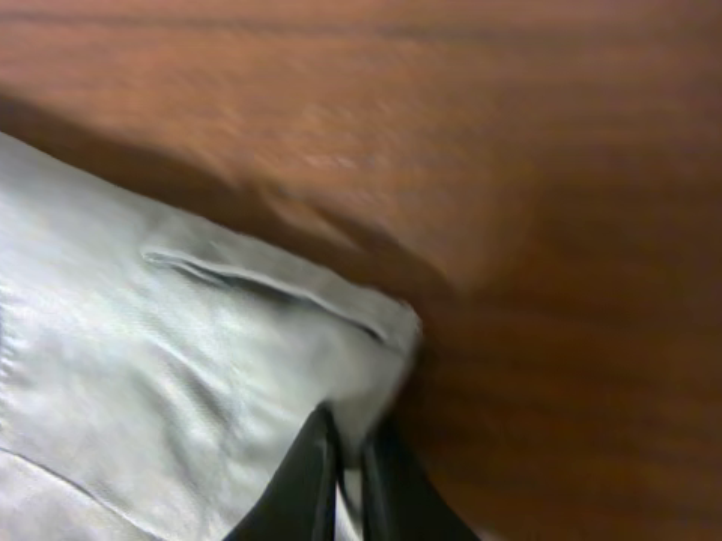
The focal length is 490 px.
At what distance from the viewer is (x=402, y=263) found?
0.095 meters

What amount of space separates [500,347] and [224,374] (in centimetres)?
6.0

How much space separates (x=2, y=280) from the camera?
129mm

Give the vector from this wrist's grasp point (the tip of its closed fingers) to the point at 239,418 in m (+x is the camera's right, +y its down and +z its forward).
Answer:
(-0.024, -0.001, 0.014)

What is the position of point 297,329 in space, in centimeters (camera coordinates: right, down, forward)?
(-1.4, 1.3, 10.4)

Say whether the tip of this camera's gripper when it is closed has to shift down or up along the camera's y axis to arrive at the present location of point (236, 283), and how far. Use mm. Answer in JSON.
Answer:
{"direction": "up", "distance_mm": 32}

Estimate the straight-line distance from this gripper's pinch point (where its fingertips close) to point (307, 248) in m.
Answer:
0.040

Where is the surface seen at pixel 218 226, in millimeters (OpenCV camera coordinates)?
(-32, -10, 107)

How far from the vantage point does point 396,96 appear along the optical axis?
0.095m

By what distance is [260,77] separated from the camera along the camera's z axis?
10.3cm

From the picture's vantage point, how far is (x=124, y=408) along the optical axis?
119mm

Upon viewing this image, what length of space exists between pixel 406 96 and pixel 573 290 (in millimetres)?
47

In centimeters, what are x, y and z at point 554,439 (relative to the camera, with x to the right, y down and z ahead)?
(3.5, 3.0, 8.8)

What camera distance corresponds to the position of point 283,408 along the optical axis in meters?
0.105

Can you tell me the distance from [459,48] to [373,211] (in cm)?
3.4

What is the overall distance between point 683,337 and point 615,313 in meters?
0.011

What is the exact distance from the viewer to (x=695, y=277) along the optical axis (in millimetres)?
82

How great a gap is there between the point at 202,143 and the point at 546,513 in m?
0.101

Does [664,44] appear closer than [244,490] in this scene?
Yes

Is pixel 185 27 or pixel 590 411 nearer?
pixel 590 411

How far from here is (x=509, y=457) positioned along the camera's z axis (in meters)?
0.091

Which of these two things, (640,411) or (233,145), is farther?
(233,145)

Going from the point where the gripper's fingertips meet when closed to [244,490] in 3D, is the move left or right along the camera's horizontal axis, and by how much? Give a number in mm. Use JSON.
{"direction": "left", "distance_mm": 23}

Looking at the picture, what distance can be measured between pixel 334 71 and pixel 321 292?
4.5 cm

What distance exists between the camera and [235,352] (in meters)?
0.109
